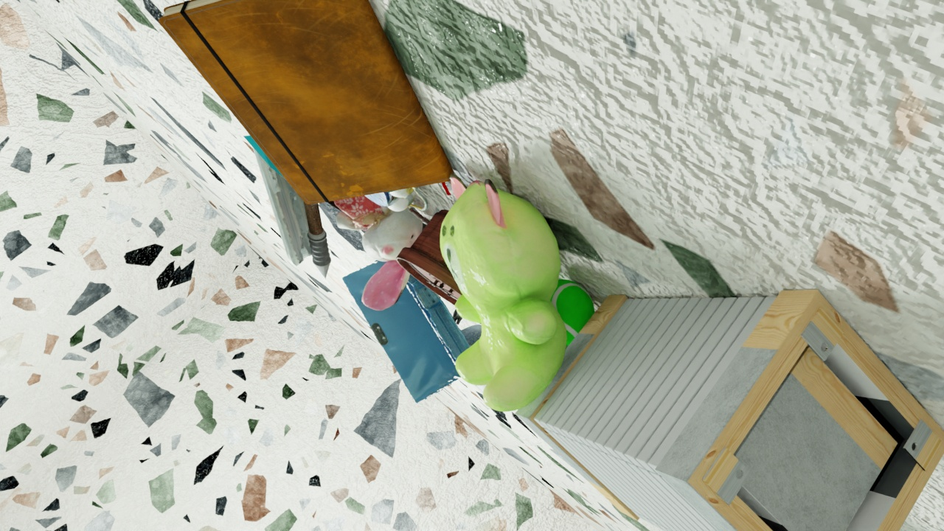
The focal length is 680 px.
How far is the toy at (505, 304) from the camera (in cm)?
59.9
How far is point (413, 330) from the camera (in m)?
0.940
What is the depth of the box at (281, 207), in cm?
85.2
